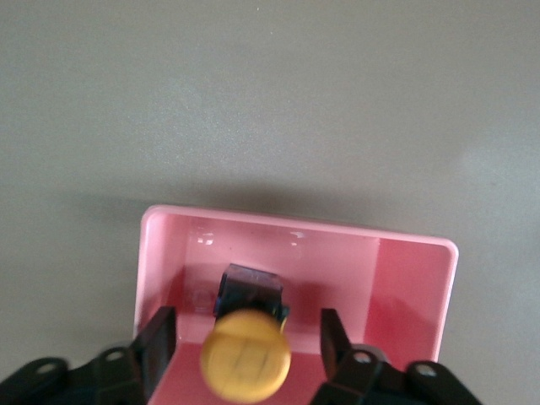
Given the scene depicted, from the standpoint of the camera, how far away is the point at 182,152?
0.207m

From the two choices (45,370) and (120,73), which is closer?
(45,370)

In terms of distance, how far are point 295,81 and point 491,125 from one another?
0.137 meters

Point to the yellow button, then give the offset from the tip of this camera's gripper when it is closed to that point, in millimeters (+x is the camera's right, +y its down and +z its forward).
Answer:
(245, 355), offset (0, 3, -29)

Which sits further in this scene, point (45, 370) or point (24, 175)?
point (24, 175)

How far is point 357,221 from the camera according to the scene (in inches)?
8.67

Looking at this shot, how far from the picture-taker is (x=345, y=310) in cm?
22.4

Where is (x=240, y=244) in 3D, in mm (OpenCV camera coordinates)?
(-21, 26, 213)

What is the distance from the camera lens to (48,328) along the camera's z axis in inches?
8.34

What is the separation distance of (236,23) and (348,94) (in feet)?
0.273

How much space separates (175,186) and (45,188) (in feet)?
0.266

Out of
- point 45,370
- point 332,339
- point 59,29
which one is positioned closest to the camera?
point 45,370

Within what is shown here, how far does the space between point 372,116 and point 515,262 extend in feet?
0.490

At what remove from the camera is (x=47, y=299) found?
210 mm

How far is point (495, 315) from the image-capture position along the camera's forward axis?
0.236m

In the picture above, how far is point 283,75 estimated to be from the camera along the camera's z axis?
20.6 cm

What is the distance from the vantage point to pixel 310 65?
8.15 inches

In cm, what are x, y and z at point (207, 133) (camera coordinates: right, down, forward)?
(-4.1, -4.4, 20.7)
